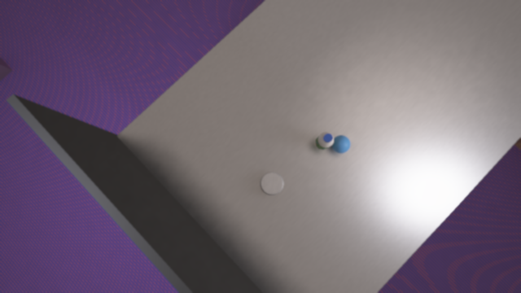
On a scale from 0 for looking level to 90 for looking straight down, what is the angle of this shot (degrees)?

82 degrees.

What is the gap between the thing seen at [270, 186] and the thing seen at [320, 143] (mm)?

173 mm.

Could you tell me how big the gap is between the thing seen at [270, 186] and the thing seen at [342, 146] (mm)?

214 mm.

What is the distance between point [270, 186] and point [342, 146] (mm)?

291 mm.

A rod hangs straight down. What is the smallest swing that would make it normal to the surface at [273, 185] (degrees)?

0 degrees.

